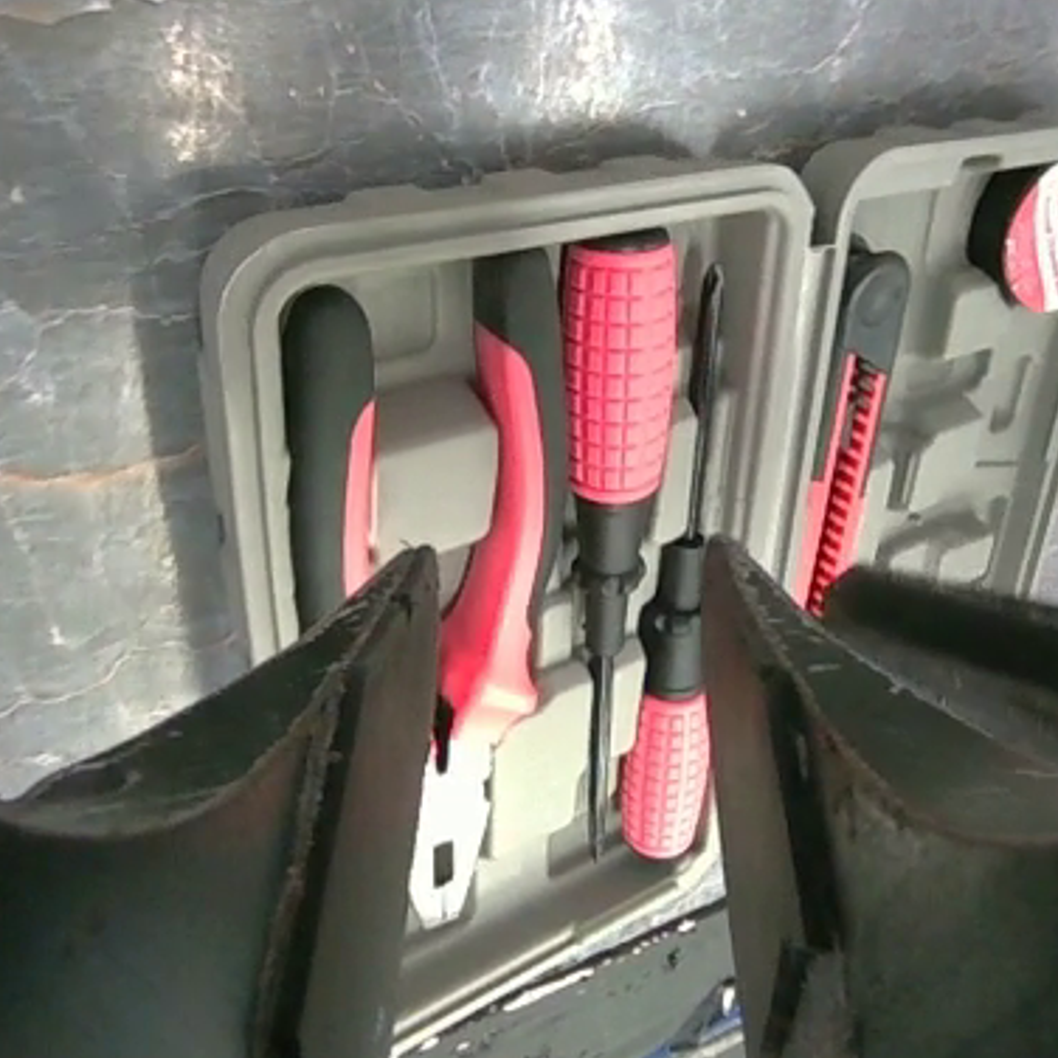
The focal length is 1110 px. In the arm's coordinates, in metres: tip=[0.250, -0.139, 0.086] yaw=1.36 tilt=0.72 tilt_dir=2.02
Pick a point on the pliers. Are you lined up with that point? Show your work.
Pliers: at (330, 417)
Going straight down, the gripper lands at: (381, 424)
Offset right in the picture ≈ -0.012 m
Offset up in the picture ≈ 0.007 m
Picture right, in the arm's axes = (cos(yaw), sin(yaw)) = (cos(1.36), sin(1.36)) = (0.209, 0.978)
Picture up, in the arm's axes = (-sin(yaw), cos(yaw)) = (-0.978, 0.209)
Move = offset right × picture right + offset up × picture up = -0.012 × (0.209, 0.978) + 0.007 × (-0.978, 0.209) = (-0.009, -0.010) m
Target = tip + move = (0.250, -0.139) + (-0.009, -0.010) = (0.241, -0.149) m
Length of the move = √((-0.009)² + (-0.010)²) = 0.013 m
Lined up (within 0.02 m)? 0.013 < 0.02, so yes
